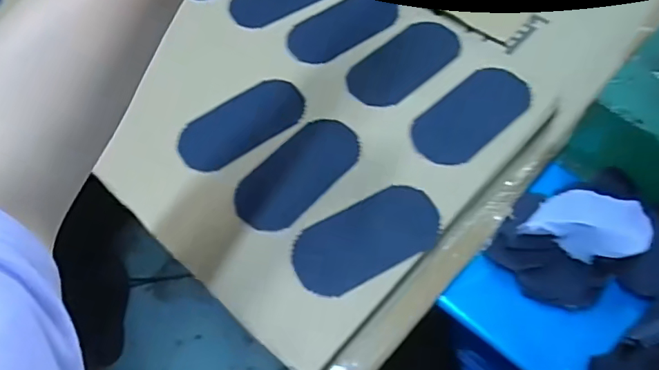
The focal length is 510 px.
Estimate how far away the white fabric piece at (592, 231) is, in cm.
45.0
